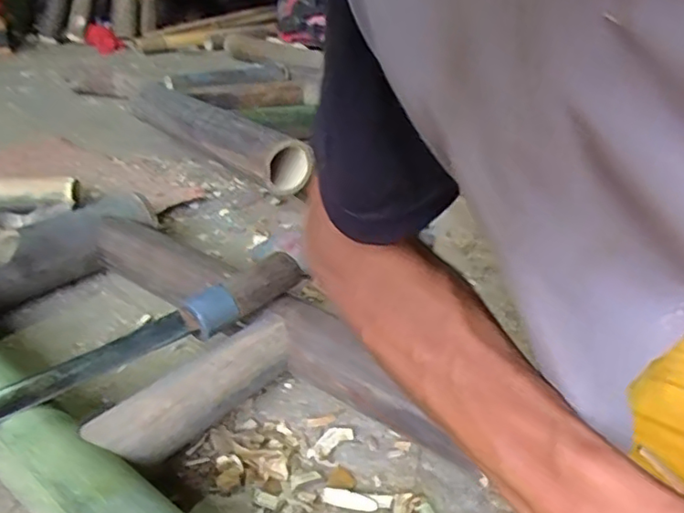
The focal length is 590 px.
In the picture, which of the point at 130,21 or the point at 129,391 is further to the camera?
the point at 130,21

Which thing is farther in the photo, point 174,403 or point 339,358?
point 339,358

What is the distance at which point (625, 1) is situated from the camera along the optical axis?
0.134m

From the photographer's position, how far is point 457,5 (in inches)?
5.65

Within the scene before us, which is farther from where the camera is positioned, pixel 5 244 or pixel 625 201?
pixel 5 244

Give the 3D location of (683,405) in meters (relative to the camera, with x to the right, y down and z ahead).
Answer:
(0.207, 0.090, 0.358)

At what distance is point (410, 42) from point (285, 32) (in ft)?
4.969

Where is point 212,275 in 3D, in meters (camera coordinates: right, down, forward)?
(-0.128, 0.018, 0.583)

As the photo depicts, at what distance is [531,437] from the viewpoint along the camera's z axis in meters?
0.233

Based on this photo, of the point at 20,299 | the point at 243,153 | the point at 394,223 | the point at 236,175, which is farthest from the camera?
the point at 236,175

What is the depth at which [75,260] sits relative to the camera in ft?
2.146

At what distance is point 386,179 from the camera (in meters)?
0.254

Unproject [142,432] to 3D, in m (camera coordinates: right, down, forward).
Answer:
(-0.141, 0.124, 0.417)

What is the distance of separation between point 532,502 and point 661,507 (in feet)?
0.153

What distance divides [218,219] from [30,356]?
31.8cm

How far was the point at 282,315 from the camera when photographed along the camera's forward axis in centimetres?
52.1

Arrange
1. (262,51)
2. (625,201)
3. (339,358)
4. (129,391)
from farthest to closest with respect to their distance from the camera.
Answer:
1. (262,51)
2. (129,391)
3. (339,358)
4. (625,201)

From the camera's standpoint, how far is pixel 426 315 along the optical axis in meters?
0.281

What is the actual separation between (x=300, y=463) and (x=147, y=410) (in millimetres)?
127

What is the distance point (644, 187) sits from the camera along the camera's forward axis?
0.181 metres

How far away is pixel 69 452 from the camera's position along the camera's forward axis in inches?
15.35

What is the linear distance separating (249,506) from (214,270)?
0.761 ft

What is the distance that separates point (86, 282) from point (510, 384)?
0.564m
